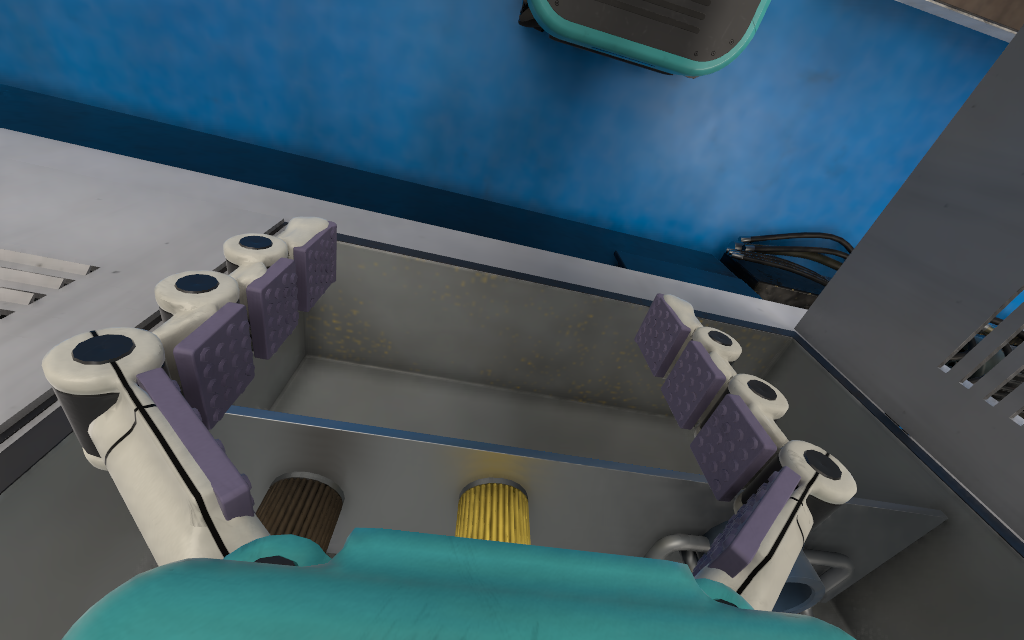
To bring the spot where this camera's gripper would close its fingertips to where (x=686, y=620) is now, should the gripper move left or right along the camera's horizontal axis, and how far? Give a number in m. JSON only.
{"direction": "right", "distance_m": 0.023}

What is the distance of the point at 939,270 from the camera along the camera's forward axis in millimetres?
516

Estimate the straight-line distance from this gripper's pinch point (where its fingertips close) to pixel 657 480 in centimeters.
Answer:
33.4

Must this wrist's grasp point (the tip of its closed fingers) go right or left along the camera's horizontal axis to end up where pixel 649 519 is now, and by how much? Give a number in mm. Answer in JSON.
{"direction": "right", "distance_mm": 153}

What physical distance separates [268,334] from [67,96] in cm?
153.8

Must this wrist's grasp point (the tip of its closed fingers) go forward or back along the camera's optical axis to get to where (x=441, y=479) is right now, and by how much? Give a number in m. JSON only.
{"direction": "forward", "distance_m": 0.238}

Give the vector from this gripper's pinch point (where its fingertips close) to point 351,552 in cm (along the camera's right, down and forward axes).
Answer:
(-1.3, 3.8, -10.5)

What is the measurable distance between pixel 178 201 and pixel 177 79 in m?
0.750

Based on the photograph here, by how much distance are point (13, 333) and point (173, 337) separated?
15.77 inches

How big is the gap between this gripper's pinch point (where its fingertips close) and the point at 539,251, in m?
0.612

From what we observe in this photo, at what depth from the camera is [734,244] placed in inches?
48.85

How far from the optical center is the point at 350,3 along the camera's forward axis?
94.2cm

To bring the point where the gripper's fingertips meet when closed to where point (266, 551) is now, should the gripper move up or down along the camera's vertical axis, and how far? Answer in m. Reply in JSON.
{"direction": "down", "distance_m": 0.042}

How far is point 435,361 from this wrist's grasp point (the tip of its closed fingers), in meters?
0.588

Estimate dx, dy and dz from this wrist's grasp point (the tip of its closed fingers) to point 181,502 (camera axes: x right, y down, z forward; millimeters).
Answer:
(-42, 38, -93)

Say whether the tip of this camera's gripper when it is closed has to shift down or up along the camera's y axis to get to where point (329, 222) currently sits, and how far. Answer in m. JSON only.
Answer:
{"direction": "up", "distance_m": 0.020}

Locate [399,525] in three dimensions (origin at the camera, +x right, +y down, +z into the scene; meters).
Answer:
(-0.120, 0.219, 0.428)

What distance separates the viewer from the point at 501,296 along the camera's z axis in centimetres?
64.6

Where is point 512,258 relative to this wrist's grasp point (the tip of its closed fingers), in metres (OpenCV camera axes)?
(0.005, -0.093, 0.542)

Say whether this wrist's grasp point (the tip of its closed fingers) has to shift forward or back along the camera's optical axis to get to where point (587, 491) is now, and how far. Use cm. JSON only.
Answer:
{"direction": "forward", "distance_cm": 25.3}
